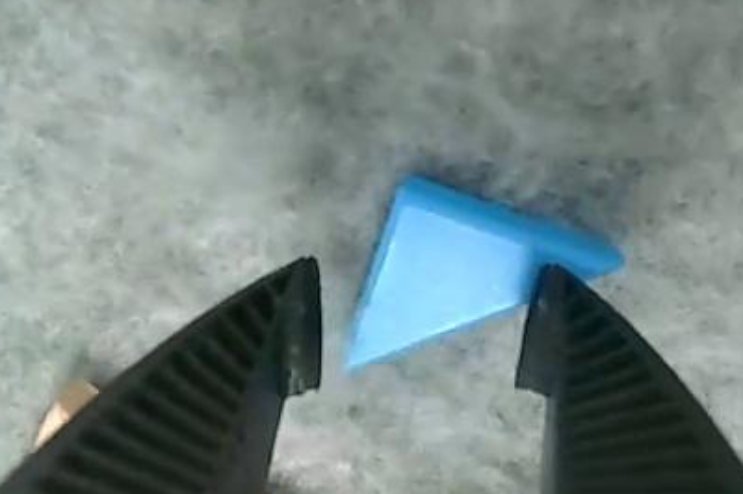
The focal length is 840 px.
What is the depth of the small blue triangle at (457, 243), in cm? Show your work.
Physical size ≈ 2.0 cm
Edges: (435, 185), (486, 318)
Size in the image = √((486 − 435)² + (318 − 185)²) = 142 px
Depth = focal length × physical size / size in the image = 840 × 2.0 / 142 = 11.8 cm
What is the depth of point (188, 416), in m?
0.09
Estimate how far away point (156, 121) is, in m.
0.14
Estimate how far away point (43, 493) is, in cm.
8.1
